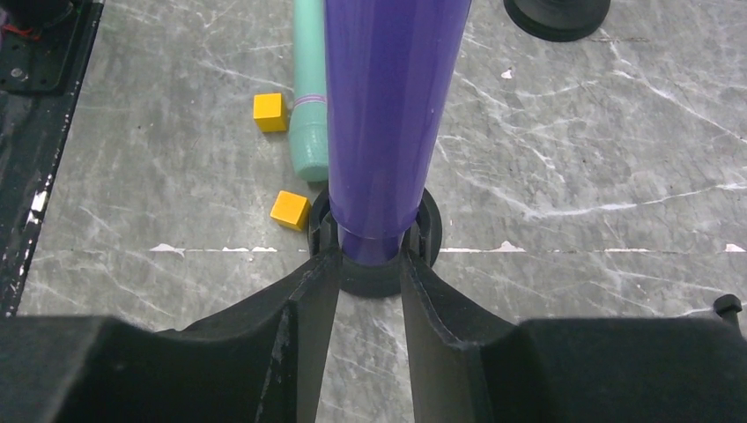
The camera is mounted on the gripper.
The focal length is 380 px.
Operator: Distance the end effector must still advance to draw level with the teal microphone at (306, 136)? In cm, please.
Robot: 17.0 centimeters
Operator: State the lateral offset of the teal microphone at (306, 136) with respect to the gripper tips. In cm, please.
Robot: 5.6 centimeters to the left
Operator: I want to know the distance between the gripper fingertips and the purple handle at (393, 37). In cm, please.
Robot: 9.0 centimeters
